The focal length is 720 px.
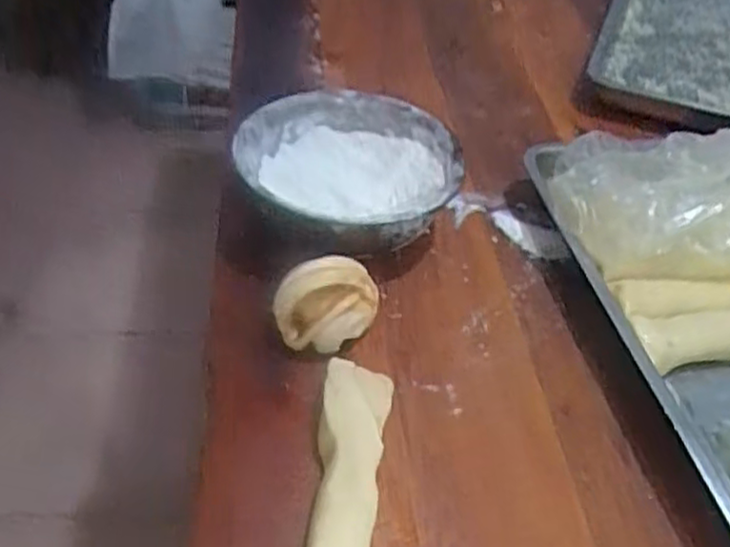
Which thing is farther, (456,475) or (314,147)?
(314,147)

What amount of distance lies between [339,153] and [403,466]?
396 mm

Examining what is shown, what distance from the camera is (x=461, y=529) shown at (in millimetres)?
517

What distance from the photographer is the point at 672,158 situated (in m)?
0.673

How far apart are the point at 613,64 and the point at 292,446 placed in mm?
821

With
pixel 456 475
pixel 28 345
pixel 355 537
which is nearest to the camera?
pixel 355 537

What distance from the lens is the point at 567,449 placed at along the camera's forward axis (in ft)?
1.883

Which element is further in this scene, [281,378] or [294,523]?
[281,378]

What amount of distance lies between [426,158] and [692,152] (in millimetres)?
268

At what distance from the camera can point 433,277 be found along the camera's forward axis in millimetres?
722

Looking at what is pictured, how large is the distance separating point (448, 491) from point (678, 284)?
0.307 metres

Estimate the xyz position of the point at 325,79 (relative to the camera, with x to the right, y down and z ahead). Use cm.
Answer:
(-5.5, -27.1, 101.0)

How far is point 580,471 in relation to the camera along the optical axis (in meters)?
0.562

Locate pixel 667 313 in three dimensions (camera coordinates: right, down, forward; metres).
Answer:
(0.276, 0.036, 0.660)

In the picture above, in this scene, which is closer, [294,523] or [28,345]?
[294,523]

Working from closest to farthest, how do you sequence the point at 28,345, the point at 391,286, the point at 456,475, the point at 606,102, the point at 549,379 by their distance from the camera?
the point at 456,475 → the point at 549,379 → the point at 391,286 → the point at 606,102 → the point at 28,345

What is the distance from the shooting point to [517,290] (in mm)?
707

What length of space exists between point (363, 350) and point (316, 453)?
4.85 inches

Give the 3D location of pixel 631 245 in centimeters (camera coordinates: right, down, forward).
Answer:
(24.6, -2.6, 66.8)

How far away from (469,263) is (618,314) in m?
0.153

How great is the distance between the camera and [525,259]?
751 mm

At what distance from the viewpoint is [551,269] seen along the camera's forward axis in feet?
2.416

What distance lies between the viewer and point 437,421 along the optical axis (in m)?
0.592
